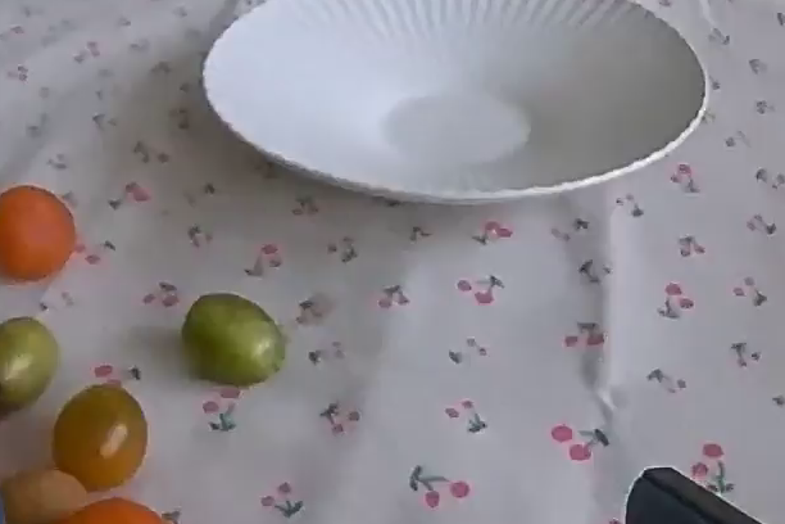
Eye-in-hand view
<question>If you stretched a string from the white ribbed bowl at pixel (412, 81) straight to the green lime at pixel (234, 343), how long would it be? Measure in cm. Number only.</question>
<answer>20.0</answer>
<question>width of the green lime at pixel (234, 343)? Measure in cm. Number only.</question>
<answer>3.4</answer>
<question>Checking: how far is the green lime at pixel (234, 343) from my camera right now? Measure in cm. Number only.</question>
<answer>30.5</answer>
